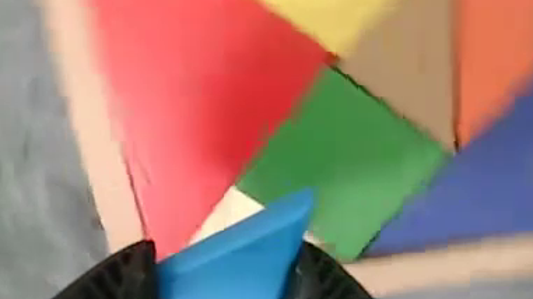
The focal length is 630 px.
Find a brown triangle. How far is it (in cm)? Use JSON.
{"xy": [406, 59], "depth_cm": 14.7}
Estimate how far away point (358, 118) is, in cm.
15.3
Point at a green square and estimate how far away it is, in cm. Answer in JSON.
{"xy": [342, 164], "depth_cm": 15.8}
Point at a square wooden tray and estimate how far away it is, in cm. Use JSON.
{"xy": [60, 64], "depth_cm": 15.4}
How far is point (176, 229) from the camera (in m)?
0.169
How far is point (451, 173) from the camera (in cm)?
15.8
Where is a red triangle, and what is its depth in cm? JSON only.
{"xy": [181, 80], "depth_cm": 15.3}
